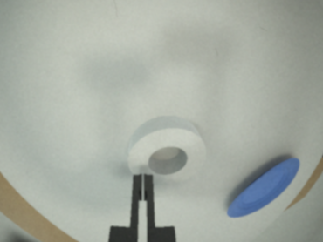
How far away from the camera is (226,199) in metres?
0.209

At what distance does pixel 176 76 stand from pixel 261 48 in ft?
0.265

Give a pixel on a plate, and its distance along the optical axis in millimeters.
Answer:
(264,189), 213 millimeters

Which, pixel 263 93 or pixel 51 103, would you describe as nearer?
pixel 51 103

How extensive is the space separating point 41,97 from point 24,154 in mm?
87

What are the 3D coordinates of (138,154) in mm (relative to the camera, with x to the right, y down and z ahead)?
(-17, 25, 113)

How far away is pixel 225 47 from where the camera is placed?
100mm

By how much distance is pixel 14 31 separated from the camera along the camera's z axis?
0.066 m

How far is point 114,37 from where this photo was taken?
3.46 inches

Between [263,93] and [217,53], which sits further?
[263,93]

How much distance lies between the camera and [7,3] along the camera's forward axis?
51 mm

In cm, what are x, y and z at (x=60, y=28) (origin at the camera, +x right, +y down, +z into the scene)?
(-6.8, -6.5, 7.7)

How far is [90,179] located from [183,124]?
119 millimetres

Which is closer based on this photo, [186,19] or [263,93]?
[186,19]

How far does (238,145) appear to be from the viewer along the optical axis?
151 millimetres

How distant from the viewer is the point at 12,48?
7.2 cm

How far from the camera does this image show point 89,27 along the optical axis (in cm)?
8.1

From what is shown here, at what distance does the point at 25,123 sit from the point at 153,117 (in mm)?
124
